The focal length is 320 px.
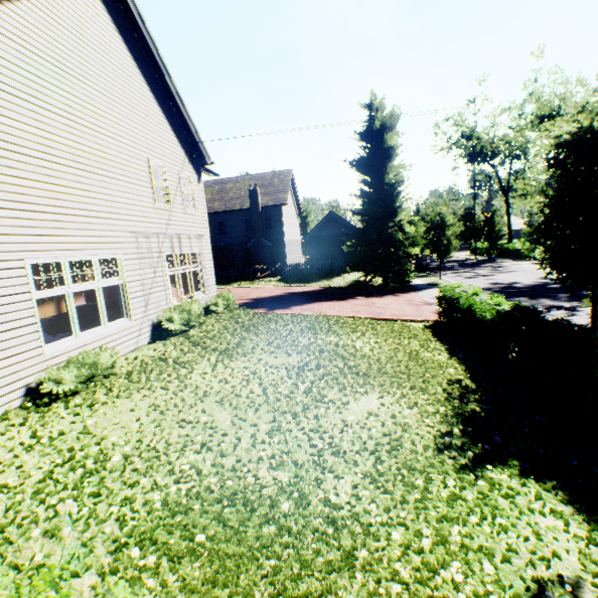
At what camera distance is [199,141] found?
1384cm

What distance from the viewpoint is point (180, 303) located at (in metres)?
12.4

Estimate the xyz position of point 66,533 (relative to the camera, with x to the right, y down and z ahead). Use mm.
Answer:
(-2782, 2802, 3904)

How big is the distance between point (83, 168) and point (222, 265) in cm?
2607

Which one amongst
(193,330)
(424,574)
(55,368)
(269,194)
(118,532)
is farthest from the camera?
(269,194)

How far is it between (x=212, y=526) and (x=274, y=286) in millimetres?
22299

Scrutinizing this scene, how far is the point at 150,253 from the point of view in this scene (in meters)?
10.7

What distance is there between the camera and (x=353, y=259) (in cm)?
2574

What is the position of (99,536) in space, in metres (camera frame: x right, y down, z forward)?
(-2.38, 2.82, 3.89)

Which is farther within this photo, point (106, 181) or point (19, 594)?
point (106, 181)

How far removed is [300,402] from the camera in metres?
7.14

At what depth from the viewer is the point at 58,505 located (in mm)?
4254

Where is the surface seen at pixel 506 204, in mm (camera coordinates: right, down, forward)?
(31007, -14092, 48004)

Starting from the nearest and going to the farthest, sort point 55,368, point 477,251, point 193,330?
point 55,368 < point 193,330 < point 477,251

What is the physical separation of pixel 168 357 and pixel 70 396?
90.7 inches

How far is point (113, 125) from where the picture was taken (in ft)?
30.3

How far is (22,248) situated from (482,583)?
908cm

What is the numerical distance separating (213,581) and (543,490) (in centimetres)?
465

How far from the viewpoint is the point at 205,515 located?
4124mm

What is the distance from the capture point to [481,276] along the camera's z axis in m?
28.7

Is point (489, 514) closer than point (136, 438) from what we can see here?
Yes

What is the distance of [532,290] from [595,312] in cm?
1262

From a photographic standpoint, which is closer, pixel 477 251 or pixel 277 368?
pixel 277 368
